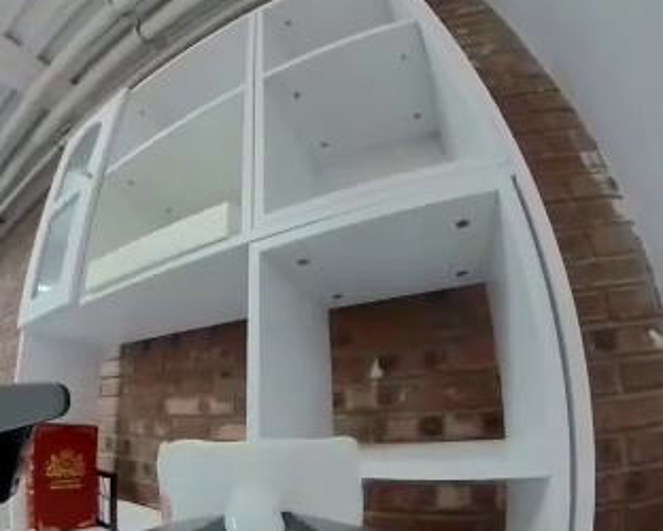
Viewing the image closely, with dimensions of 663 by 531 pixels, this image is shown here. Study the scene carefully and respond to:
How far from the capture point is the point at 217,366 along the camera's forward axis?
68.5 cm

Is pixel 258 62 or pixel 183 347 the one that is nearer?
pixel 258 62

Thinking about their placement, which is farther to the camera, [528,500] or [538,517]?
[528,500]

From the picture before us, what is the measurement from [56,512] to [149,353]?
19.72 inches

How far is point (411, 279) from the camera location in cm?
47.7

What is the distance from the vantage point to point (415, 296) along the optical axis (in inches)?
24.01

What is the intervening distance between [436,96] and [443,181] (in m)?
0.30

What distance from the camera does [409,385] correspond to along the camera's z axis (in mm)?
544

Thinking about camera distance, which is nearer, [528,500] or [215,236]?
[528,500]

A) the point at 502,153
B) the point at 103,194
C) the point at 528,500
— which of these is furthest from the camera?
the point at 103,194

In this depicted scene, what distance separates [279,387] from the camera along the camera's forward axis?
0.34 metres

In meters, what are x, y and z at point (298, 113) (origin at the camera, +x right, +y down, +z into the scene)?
(-0.053, -0.285, 0.604)

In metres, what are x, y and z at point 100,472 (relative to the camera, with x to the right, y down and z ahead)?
(-0.584, 0.509, 0.560)

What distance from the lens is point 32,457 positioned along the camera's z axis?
0.43 metres

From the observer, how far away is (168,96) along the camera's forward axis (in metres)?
0.82

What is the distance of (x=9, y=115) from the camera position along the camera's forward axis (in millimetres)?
1512

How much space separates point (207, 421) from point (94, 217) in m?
0.53

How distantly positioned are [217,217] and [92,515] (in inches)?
32.08

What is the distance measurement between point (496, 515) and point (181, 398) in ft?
2.36

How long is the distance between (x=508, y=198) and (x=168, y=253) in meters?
0.41

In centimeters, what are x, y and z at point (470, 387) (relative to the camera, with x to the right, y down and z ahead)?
(24.3, 19.3, 51.2)

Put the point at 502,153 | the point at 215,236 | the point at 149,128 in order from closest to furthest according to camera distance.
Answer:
the point at 502,153 < the point at 215,236 < the point at 149,128

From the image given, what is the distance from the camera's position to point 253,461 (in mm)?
101
